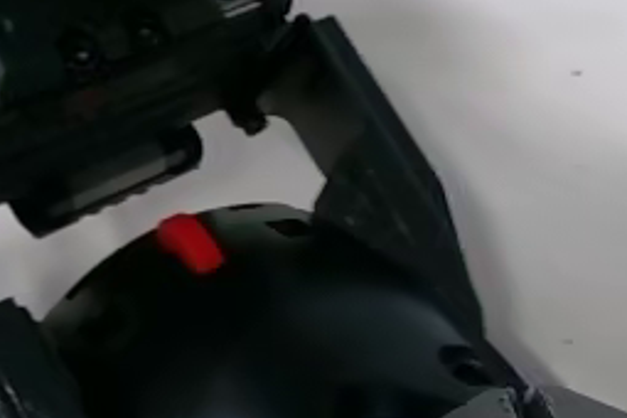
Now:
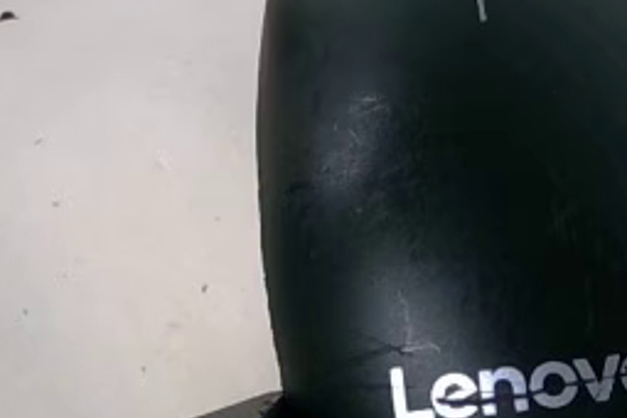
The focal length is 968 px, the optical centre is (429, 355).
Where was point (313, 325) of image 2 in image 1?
moved
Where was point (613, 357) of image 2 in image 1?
moved
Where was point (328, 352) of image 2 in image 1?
moved
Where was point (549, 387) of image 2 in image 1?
out of view
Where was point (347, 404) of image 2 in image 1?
moved
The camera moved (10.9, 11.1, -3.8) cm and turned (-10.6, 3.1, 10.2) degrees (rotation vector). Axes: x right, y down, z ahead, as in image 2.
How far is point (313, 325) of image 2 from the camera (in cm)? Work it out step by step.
In image 1: it moved, so can't triangulate
Estimated depth ≈ 10.1 cm
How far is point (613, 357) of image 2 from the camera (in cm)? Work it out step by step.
In image 1: it moved, so can't triangulate
Estimated depth ≈ 9.4 cm
